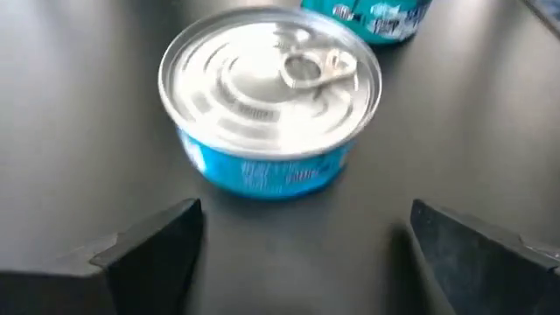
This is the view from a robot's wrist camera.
The gripper's vertical error to the silver-lidded can, expressed in its own frame, is 5 cm up.
From the fingertips, the distance to the silver pull-tab lid @ x=333, y=62 comes to 6 cm.
Moving straight along its axis, the tool tip reaches the level of the silver-lidded can after 1 cm.
Measured against the claw, the silver-lidded can lies left.
